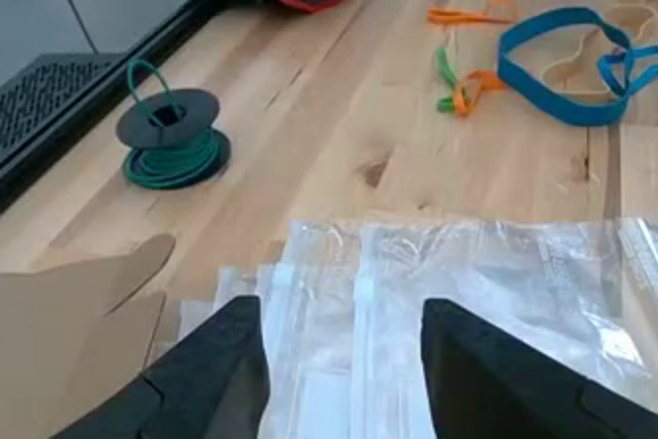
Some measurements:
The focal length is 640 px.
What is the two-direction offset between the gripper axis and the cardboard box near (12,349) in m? 0.129 to the left and 0.088 down
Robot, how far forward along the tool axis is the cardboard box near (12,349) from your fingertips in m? 0.137
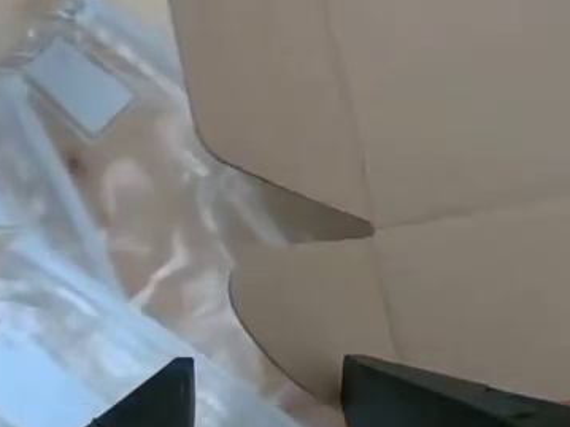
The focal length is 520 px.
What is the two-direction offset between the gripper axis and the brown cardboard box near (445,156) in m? 0.049 to the right and 0.040 up
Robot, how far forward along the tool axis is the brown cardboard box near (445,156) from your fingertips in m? 0.045
